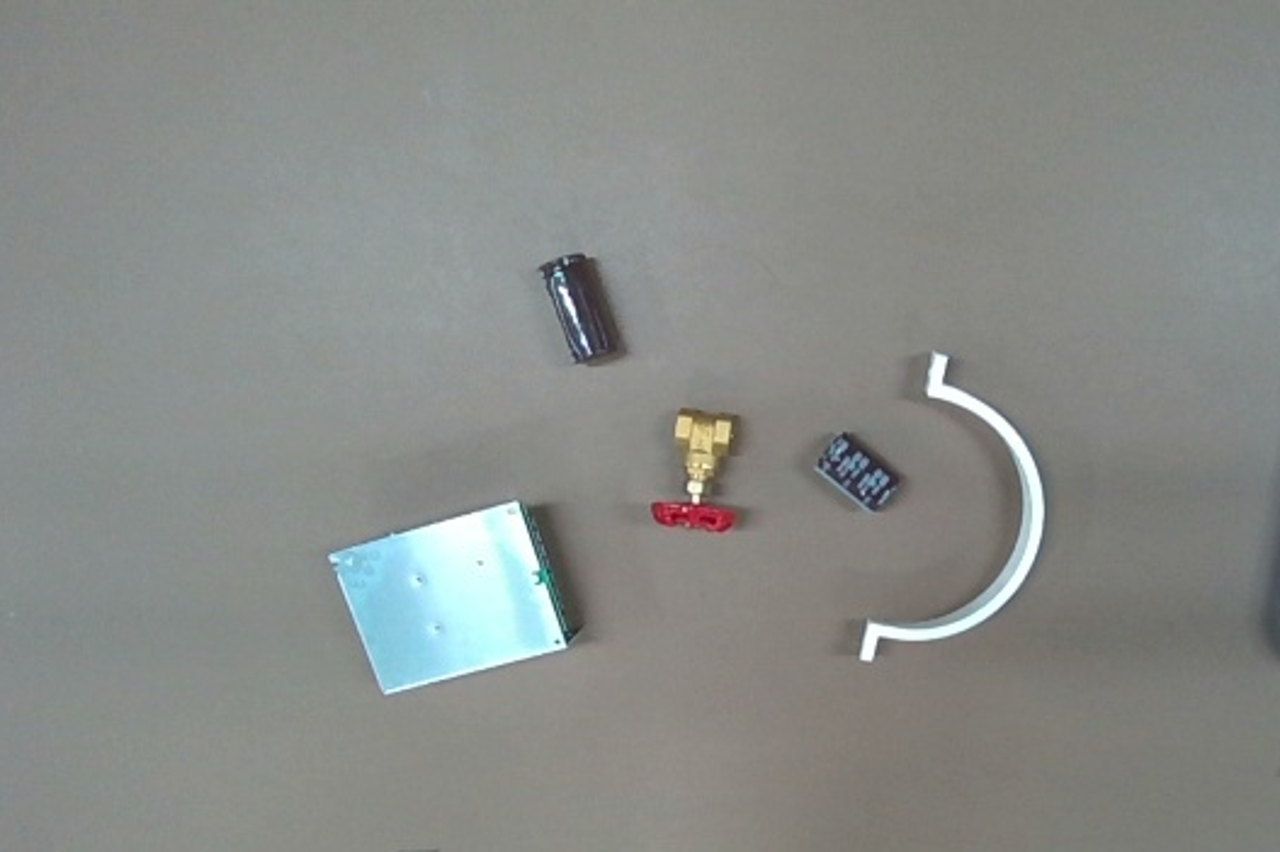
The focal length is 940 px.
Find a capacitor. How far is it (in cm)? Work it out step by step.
Pixel: (579, 309)
Edge pixels: (564, 256), (599, 362)
Apparent size = √((599 - 564)² + (362 - 256)²) = 112 px
Real size ≈ 6.5 cm
Depth = focal length · real size / apparent size = 940 · 6.5 / 112 = 54.6 cm
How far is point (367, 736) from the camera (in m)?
0.657
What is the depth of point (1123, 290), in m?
0.571
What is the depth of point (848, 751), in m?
0.644
